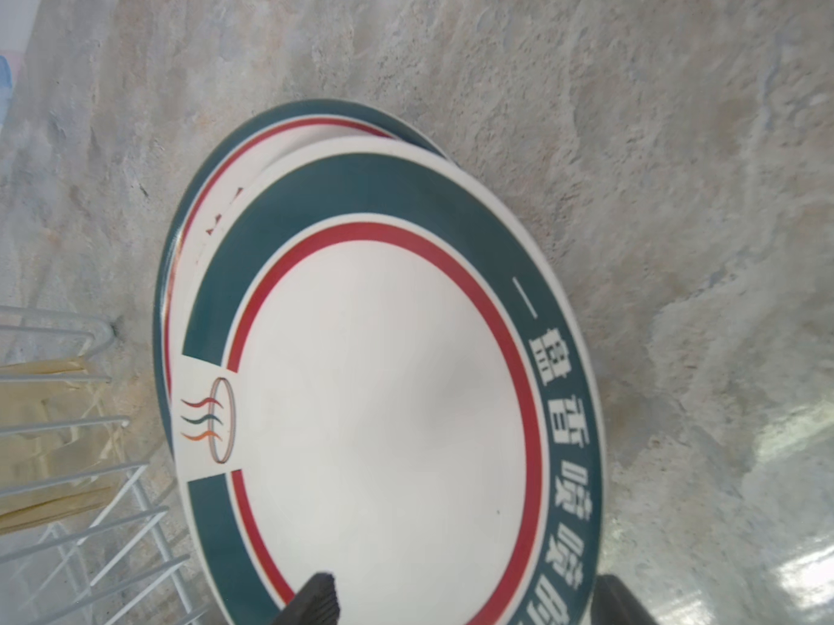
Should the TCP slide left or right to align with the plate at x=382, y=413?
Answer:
It's left for the plate at x=382, y=413.
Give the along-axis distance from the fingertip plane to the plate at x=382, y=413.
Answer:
Still 6 centimeters.
